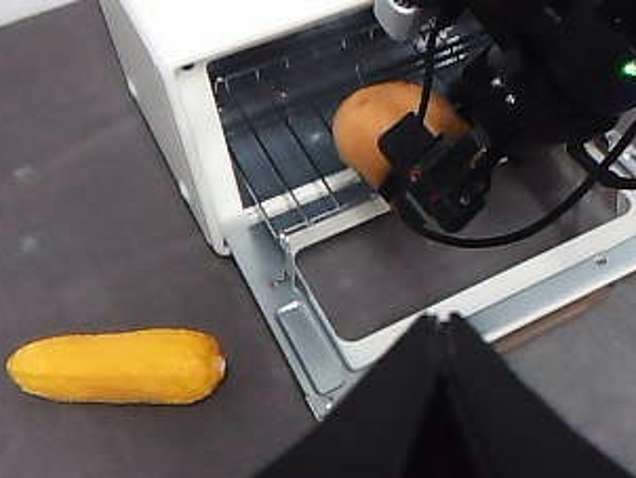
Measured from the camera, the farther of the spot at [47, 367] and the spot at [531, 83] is the spot at [47, 367].
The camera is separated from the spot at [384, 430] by 9.7 cm.
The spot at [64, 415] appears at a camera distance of 63.6 cm.
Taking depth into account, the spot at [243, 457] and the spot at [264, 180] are 19.2 cm apart.
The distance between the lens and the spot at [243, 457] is 60.2 cm.
